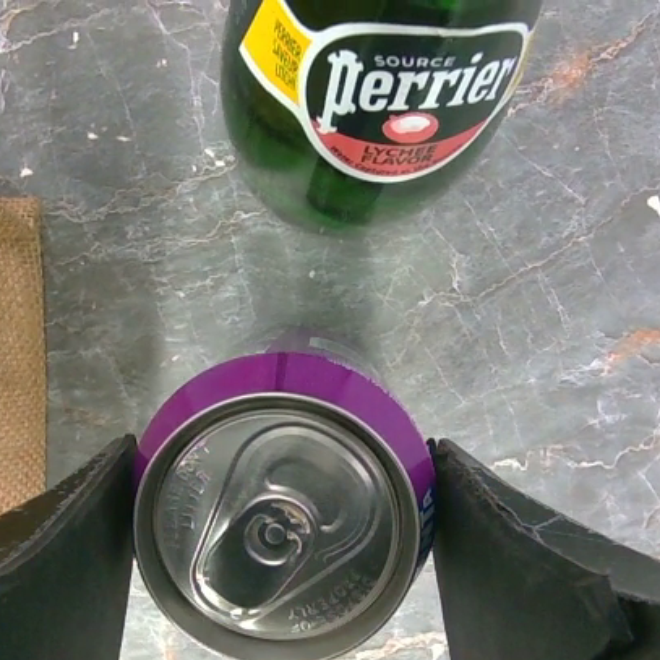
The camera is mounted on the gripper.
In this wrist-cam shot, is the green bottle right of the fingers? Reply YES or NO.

YES

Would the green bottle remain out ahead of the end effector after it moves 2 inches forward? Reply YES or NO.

NO

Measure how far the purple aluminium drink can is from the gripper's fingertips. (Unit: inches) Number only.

1.2

